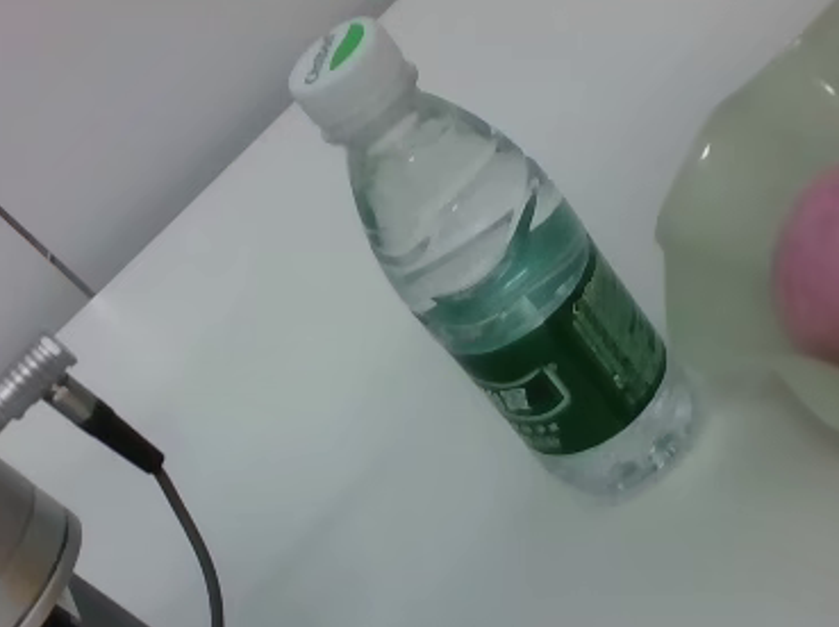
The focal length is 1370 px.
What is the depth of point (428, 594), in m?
0.492
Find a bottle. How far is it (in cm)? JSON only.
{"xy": [471, 230], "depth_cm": 39.8}
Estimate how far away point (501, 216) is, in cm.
39.9
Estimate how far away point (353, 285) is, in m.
0.663
